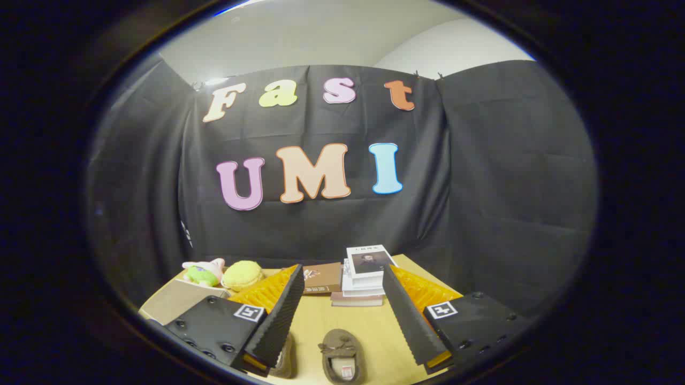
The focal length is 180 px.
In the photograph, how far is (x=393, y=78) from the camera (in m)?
0.90

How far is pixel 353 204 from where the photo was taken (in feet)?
3.02

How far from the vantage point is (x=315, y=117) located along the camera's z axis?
88.2 centimetres

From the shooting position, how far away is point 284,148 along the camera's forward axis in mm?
871

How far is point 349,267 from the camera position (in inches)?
23.94

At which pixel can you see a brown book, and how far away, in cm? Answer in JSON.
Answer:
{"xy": [321, 278], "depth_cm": 55.1}

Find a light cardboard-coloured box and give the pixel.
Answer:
(171, 302)

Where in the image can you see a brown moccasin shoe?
(342,361)

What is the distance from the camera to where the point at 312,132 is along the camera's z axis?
34.85 inches

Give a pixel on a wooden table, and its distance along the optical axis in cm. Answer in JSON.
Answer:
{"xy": [369, 326], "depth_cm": 35.5}

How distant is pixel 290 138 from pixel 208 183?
0.58m

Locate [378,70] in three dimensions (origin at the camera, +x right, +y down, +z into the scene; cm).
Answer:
(22.4, -103.7, 89.0)

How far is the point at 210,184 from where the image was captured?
808 millimetres

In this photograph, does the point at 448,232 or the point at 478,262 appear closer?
the point at 478,262

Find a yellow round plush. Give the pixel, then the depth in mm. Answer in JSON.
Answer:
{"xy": [242, 275], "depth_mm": 497}

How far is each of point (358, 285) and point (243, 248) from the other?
2.395ft

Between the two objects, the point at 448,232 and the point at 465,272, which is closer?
the point at 465,272

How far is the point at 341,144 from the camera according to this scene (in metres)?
0.91

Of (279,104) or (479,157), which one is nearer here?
(479,157)

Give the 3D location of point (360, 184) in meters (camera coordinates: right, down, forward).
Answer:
(0.076, -0.089, 0.925)

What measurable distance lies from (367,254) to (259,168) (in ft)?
2.40

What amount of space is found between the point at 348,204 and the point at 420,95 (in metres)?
0.96
